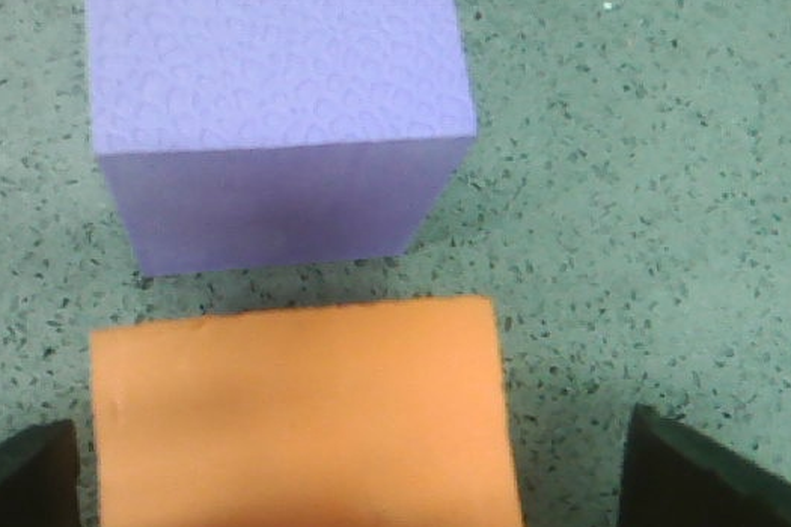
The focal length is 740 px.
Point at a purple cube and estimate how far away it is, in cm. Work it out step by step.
Location: (284, 119)
Edge pixels: (93, 123), (472, 109)
Span in pixels = sqrt((472 - 93)^2 + (123 - 109)^2) = 379 px
Physical span ≈ 5.9 cm
Depth = focal length * physical span / span in pixels = 740 * 5.9 / 379 = 11.5 cm
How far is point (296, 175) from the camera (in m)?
0.125
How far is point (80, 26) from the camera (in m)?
0.183
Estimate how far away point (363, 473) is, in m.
0.103
